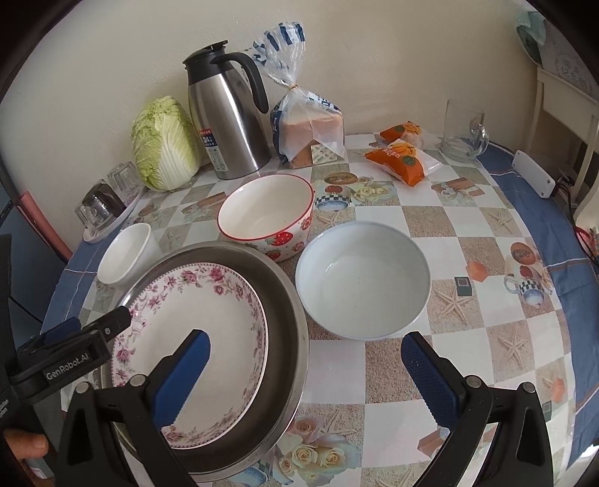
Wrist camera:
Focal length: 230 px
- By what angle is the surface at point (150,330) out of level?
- 21°.
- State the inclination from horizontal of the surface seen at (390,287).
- 33°.
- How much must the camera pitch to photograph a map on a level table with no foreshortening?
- 42°.
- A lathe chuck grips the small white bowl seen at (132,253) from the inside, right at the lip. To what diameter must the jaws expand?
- 108 millimetres.
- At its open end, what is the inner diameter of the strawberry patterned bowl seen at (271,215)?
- 109 millimetres.
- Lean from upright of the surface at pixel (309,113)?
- 52°.
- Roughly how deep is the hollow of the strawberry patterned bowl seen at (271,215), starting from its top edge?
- 57 millimetres.
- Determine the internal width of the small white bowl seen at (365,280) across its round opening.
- 105 millimetres.
